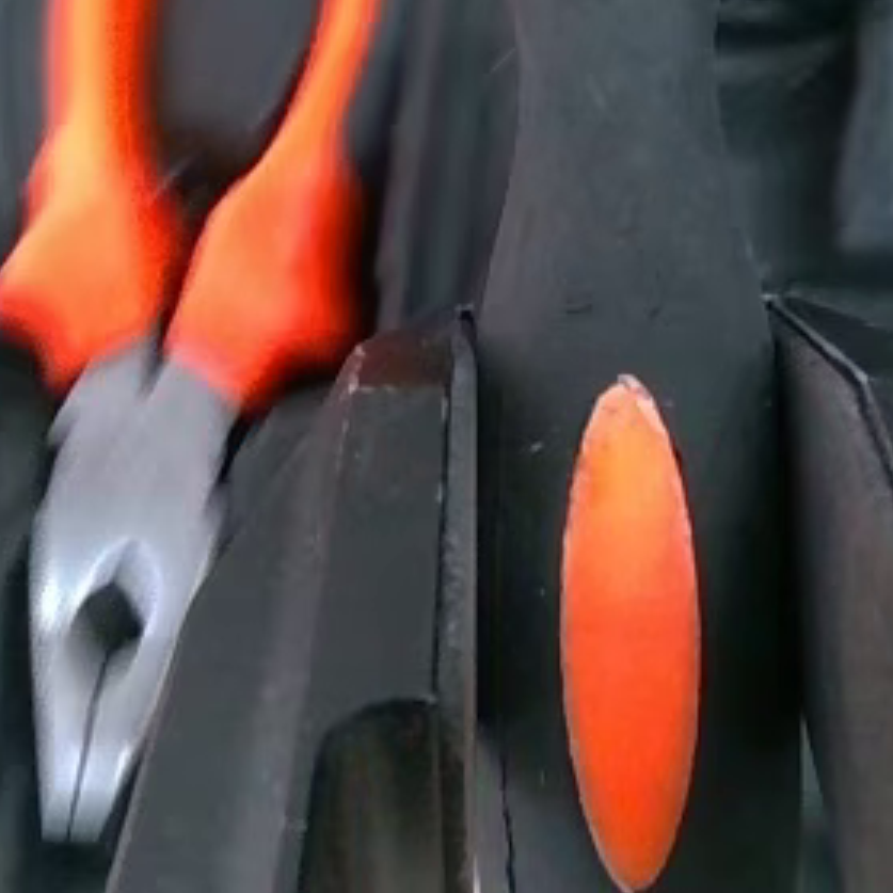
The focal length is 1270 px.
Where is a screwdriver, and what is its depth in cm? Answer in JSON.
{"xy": [619, 571], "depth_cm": 7.9}
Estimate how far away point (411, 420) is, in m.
0.08
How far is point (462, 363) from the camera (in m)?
0.09
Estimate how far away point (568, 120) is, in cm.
8.9
